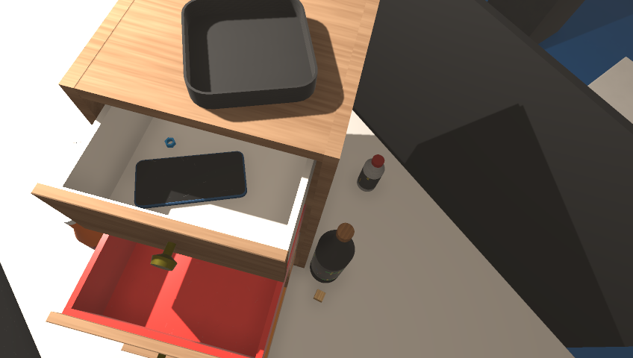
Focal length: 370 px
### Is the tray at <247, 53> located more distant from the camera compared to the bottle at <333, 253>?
no

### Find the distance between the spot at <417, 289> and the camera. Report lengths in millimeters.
906

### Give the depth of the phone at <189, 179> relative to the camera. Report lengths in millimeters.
500

